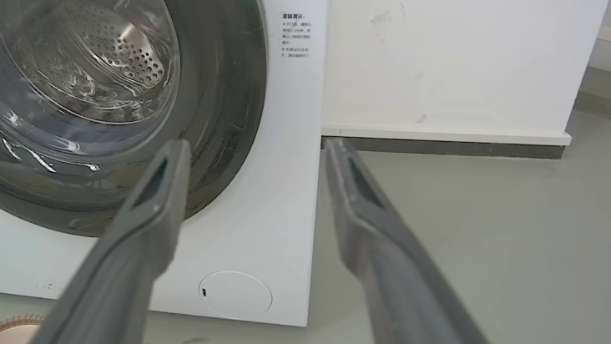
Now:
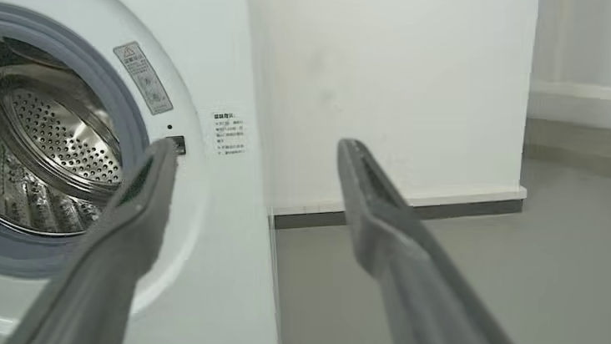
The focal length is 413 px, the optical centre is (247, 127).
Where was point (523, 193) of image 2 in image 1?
[567, 140]
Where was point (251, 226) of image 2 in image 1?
[304, 141]
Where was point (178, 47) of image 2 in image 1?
out of view
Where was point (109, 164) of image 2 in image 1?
[154, 67]
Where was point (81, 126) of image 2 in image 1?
[129, 27]
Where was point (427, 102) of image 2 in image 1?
[485, 35]
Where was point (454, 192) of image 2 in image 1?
[495, 132]
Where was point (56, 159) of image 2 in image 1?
[103, 57]
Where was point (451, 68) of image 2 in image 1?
[518, 0]
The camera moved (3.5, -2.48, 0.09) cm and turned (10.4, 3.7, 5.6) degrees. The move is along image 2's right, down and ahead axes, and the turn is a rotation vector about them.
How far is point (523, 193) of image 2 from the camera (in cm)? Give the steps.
Match in image 1: (567, 140)
Lens distortion: too large to triangulate
Estimated depth ≈ 110.1 cm
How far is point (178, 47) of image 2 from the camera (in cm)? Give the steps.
Match in image 1: out of view, so can't triangulate
Estimated depth ≈ 41.4 cm
